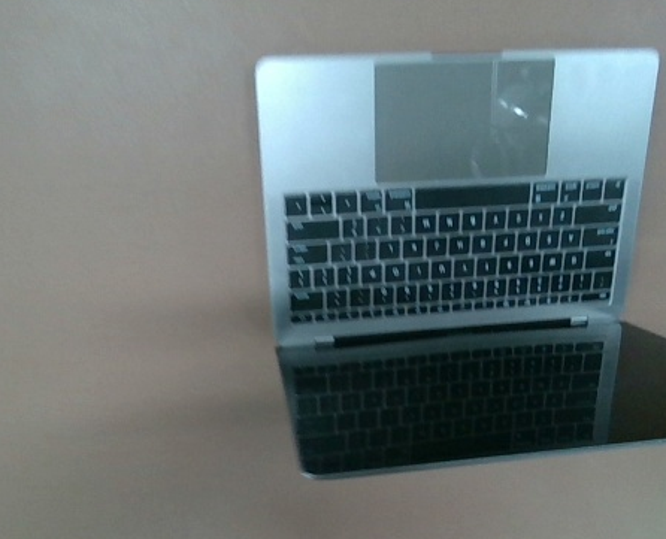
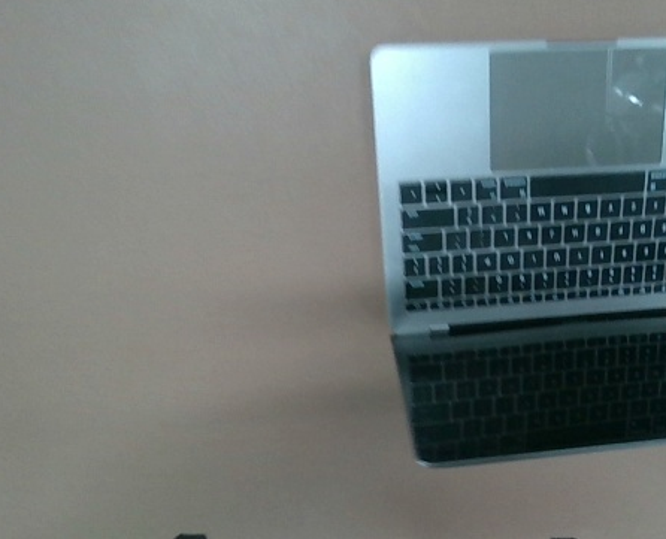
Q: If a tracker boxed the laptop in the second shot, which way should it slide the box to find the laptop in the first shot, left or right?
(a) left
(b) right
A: (a)
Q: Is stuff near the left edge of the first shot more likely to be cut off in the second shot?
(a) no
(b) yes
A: (a)
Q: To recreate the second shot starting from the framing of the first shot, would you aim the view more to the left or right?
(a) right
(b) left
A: (b)
